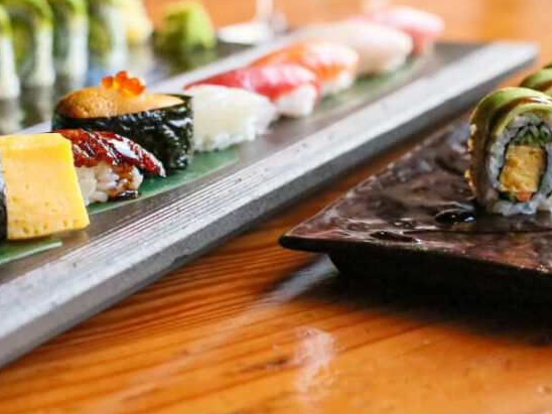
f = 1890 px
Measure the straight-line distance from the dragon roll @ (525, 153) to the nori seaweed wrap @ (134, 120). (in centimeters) 13 centimeters
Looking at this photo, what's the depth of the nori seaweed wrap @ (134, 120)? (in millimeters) 624 millimeters
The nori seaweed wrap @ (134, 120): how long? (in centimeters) 5 centimeters
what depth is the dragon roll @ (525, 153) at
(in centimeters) 59 centimeters
